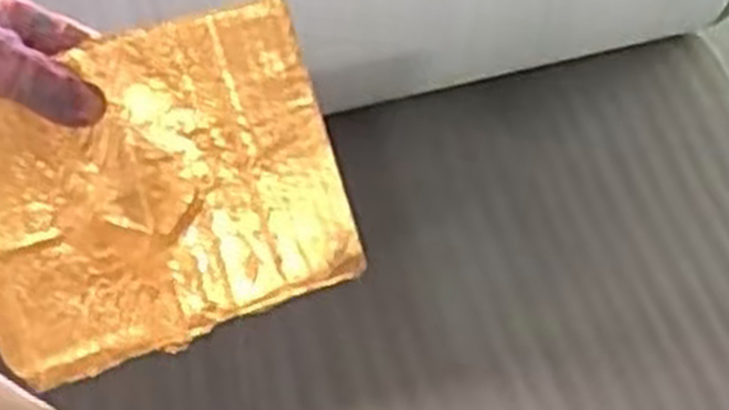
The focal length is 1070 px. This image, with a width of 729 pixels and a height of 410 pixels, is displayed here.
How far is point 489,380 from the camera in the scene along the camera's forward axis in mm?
1351

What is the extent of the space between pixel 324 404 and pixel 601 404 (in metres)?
0.346

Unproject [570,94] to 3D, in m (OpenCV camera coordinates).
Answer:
(0.294, -0.157, 1.529)

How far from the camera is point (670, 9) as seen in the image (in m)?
1.490

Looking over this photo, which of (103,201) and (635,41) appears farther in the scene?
(635,41)

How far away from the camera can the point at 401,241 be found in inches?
55.03

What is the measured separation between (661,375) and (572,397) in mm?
116

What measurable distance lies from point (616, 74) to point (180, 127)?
1182mm

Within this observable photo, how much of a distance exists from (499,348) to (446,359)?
68 mm

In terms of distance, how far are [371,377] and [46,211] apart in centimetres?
94.6

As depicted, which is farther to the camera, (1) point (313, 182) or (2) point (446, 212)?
(2) point (446, 212)

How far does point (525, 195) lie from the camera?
143.4cm

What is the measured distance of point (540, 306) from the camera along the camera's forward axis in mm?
1377

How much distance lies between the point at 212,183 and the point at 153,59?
6.2cm

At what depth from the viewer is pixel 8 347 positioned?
18.27 inches

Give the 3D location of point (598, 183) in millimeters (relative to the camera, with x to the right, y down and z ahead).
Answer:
(318, -29, 1465)

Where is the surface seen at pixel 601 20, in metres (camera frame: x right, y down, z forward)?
(0.330, -0.258, 1.499)

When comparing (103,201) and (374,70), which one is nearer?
(103,201)

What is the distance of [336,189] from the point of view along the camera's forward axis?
20.11 inches

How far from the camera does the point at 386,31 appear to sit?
4.727 ft

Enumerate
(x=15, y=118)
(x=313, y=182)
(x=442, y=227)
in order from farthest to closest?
(x=442, y=227) > (x=313, y=182) > (x=15, y=118)

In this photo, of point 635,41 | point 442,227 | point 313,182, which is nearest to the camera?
point 313,182

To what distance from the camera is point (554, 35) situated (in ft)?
4.927
